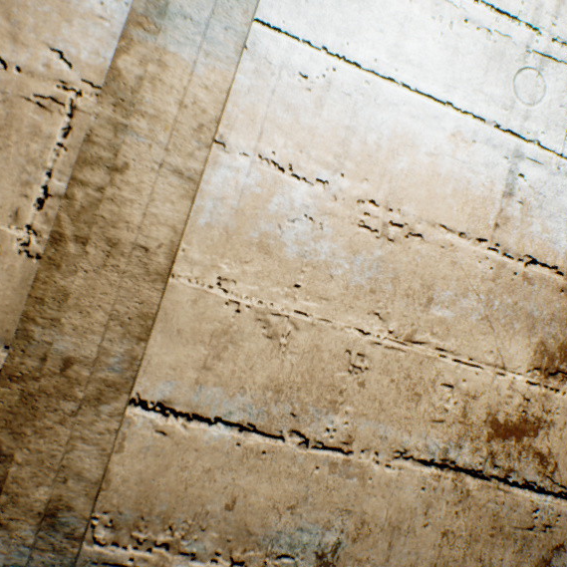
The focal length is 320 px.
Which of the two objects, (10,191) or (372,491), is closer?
(10,191)

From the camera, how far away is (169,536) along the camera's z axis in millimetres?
777

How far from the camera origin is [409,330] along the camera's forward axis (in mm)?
884

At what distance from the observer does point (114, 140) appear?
27.2 inches

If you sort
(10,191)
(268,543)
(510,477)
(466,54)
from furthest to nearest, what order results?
(510,477) > (466,54) > (268,543) > (10,191)

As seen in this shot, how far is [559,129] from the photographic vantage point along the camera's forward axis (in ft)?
3.16

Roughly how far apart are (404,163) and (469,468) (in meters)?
0.87

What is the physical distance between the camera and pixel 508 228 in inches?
36.9

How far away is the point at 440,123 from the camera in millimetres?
887

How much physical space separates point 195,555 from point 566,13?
183 centimetres

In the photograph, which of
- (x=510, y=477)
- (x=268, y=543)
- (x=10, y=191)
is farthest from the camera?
(x=510, y=477)

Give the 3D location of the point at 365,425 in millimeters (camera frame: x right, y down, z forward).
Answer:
(215, 373, 866)

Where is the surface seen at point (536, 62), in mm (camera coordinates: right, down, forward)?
(754, -662, 942)

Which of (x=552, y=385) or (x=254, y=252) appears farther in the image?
(x=552, y=385)

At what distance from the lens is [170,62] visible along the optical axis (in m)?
0.69

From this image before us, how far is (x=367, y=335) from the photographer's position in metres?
0.86

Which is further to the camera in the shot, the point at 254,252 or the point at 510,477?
the point at 510,477

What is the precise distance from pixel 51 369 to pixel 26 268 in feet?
0.77

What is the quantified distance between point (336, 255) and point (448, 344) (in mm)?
410

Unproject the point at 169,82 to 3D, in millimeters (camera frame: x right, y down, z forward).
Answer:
(-254, -450, 688)

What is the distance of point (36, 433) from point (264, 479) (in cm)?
52

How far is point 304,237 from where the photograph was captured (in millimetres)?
820

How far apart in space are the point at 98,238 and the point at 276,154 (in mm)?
463
